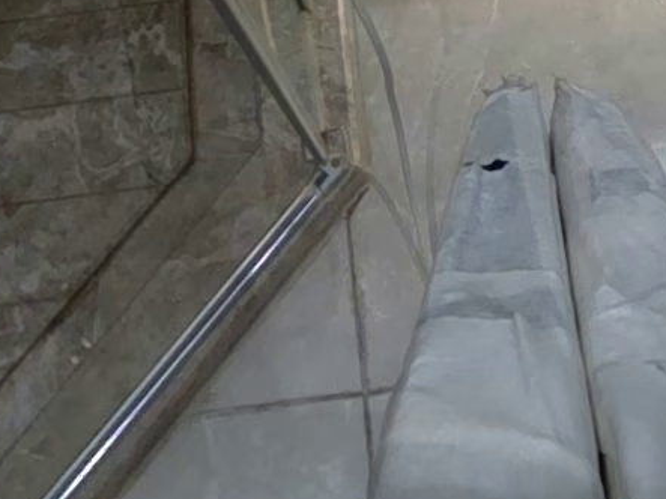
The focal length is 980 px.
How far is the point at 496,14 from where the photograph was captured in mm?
823

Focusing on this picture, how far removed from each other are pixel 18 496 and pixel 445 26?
19.54 inches

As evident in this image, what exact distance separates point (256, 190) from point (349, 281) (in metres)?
0.105

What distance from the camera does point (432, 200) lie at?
2.641ft

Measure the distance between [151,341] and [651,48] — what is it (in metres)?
0.474

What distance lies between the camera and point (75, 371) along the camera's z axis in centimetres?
78.6

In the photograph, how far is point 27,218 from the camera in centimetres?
81.5

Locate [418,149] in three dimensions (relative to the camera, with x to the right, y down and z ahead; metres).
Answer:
(0.070, -0.083, 0.812)

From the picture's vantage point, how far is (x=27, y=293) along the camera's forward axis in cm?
80.1

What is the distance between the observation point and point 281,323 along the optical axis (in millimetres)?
798

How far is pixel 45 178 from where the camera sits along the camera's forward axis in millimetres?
822

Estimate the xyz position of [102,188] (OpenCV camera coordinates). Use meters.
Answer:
(-0.185, -0.050, 0.816)

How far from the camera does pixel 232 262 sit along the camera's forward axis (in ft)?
2.568

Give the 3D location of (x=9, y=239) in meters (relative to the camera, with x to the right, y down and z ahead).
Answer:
(-0.254, -0.009, 0.812)

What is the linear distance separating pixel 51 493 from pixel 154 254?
18.8 cm

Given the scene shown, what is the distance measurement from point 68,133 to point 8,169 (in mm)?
54

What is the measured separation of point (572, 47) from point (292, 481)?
42.1 cm

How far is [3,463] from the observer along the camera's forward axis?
30.54 inches
